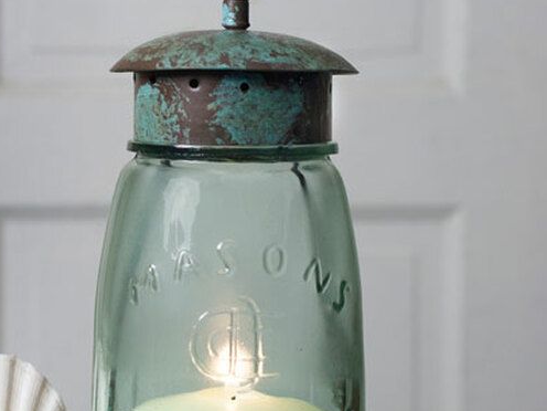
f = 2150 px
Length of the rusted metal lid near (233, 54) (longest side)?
~3.3 in

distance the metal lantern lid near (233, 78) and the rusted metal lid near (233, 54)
~0.4 in

